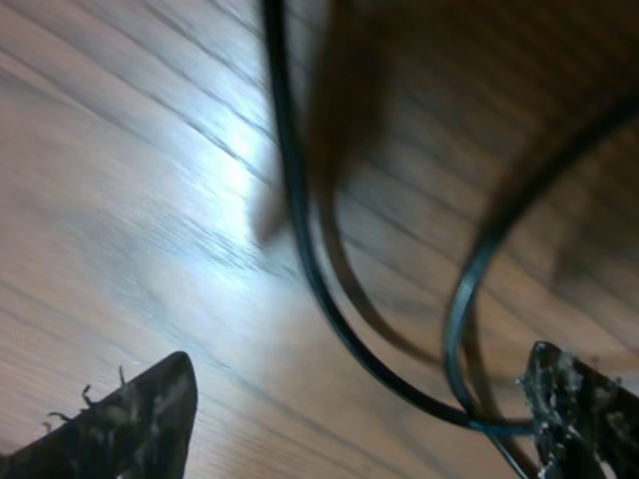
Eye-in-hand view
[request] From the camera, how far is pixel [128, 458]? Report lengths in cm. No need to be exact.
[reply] 7 cm
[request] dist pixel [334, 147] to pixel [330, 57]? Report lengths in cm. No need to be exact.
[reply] 2 cm
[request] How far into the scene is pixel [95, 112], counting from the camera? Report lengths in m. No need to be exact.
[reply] 0.10 m
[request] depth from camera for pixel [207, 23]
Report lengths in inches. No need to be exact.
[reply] 3 in
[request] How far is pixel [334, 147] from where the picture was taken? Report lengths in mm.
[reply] 95 mm
